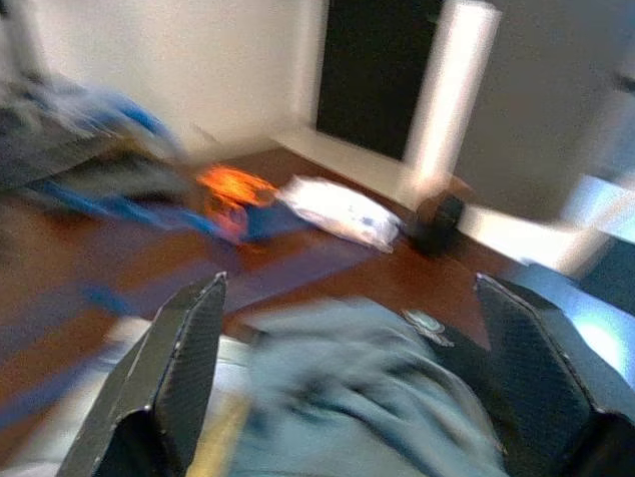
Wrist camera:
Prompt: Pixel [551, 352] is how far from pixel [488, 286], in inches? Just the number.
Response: 1.2

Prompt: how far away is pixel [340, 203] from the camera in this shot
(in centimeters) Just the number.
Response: 62.5

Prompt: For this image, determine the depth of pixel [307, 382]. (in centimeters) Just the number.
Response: 25.0

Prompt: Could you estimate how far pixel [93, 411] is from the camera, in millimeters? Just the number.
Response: 81

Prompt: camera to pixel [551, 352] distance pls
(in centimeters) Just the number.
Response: 7.8

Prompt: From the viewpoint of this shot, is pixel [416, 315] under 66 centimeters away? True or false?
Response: true

